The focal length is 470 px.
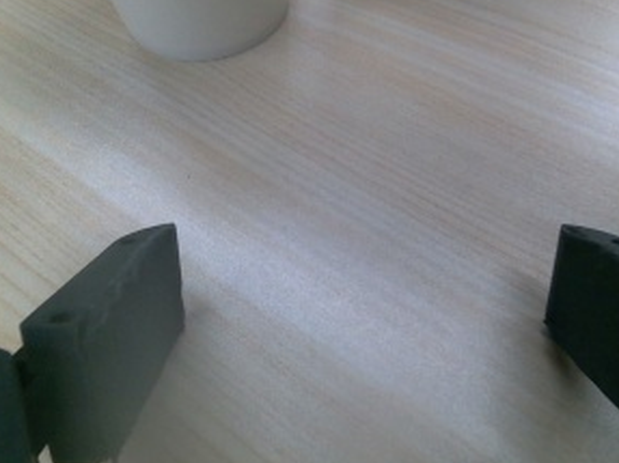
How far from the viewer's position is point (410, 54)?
143 millimetres

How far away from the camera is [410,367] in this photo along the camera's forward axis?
0.10 m

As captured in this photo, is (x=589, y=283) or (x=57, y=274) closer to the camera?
(x=589, y=283)

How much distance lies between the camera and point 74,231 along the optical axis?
11.7 cm

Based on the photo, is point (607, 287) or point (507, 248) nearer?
point (607, 287)

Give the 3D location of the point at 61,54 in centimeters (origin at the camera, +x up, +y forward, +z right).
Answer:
(5.5, 14.7, -7.8)

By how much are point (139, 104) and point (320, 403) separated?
9.7cm

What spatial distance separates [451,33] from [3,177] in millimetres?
137

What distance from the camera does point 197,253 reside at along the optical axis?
11.3 centimetres

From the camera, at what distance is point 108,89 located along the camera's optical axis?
14.0 cm

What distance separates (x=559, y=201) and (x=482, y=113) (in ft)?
0.11

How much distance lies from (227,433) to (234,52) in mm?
109

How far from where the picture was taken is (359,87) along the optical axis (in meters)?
0.14

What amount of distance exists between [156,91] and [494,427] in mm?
124

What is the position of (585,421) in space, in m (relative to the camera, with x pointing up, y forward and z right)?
(-0.038, 0.093, 0.056)

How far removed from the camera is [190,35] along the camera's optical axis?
0.446 feet

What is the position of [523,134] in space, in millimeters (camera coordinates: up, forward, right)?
(27, 128, 59)

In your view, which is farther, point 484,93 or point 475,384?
point 484,93

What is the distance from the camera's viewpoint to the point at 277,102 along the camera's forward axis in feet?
0.44

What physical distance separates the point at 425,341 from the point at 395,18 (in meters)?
0.11

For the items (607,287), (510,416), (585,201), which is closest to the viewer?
(607,287)

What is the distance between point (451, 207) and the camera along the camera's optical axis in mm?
118

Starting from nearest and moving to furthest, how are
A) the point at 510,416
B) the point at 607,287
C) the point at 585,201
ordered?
the point at 607,287 < the point at 510,416 < the point at 585,201
